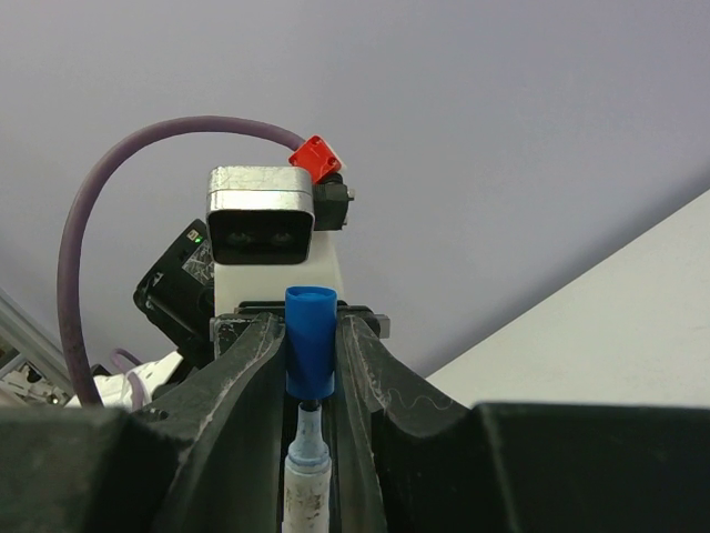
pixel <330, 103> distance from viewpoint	0.600 m
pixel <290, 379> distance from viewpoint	0.140 m
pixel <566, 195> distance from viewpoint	0.712 m
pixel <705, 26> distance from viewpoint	0.666 m
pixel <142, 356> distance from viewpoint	0.658 m
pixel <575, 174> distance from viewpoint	0.702 m
